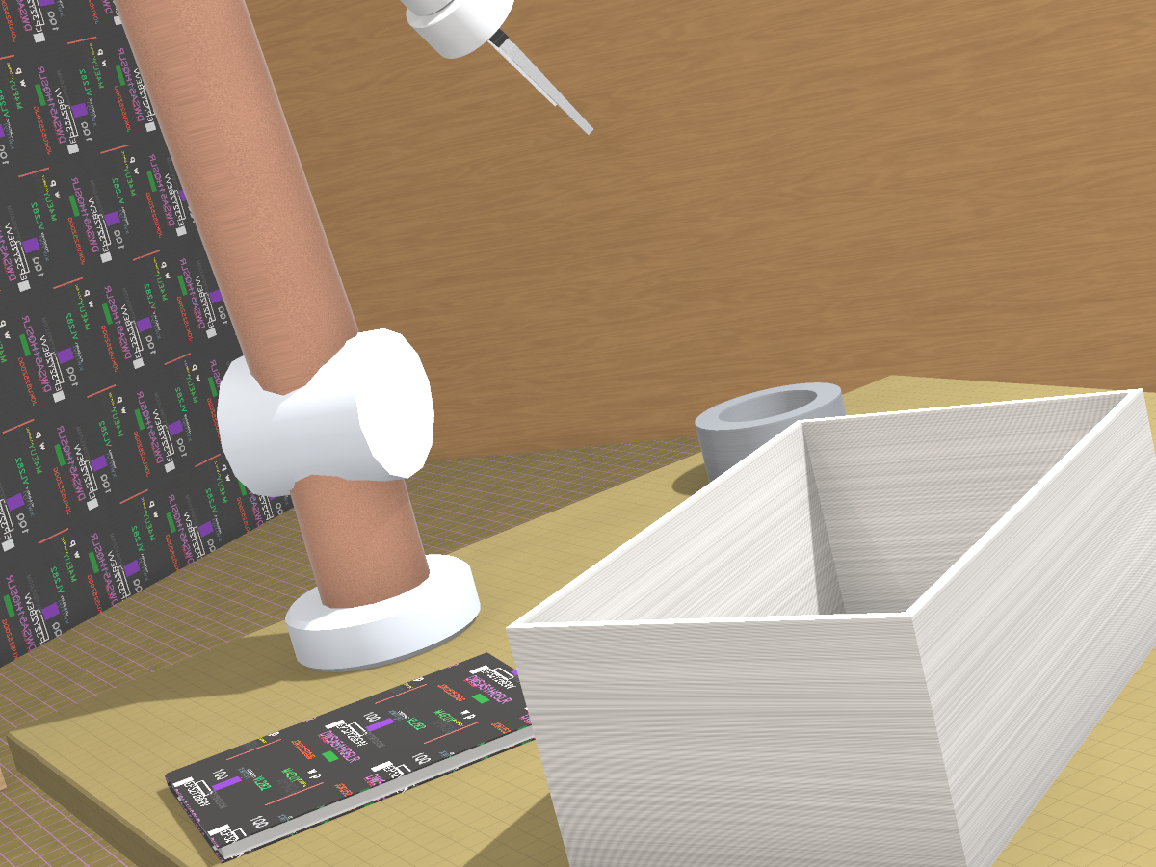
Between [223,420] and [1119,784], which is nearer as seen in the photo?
[1119,784]

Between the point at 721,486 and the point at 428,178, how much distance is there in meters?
4.135

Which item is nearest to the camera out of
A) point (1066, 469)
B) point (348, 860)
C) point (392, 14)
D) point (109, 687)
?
point (1066, 469)

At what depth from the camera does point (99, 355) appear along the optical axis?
15.631 feet

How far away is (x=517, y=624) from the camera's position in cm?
90.1

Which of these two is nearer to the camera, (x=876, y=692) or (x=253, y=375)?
(x=876, y=692)

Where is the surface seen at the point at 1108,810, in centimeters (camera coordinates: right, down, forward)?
(22.5, 16.0, 85.1)

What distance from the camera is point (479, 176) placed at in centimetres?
502.2

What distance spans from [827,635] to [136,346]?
4228 millimetres

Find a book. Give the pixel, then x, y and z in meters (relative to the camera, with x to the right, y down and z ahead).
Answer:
(354, 756), at (-0.124, 0.179, 1.112)

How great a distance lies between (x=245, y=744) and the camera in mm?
1177

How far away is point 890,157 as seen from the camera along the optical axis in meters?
4.424

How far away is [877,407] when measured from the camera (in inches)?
63.66

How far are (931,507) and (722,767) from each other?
0.296 meters

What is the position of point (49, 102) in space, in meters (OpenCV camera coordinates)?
(-1.237, -0.775, 4.700)

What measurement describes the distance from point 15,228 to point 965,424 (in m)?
3.843

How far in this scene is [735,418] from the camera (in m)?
1.539

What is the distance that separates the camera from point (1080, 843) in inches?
32.64
